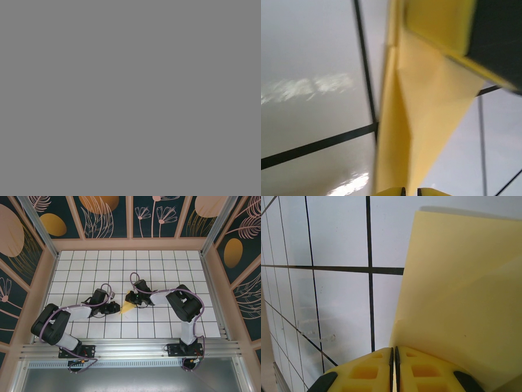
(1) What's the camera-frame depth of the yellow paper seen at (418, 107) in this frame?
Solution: 13 cm
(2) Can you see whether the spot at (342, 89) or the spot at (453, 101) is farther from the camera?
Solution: the spot at (453, 101)
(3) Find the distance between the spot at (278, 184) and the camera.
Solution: 9 cm
